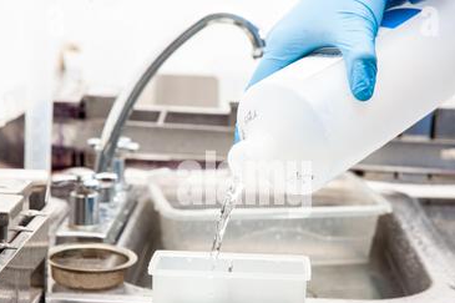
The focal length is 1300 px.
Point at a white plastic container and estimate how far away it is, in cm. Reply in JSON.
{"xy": [269, 222], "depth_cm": 178.4}
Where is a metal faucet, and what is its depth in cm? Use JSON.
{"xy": [151, 71], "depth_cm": 168.5}
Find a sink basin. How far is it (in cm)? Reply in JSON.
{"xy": [338, 286], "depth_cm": 173.8}
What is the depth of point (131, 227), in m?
1.744
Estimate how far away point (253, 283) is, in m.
1.169
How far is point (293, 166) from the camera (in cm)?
127.0
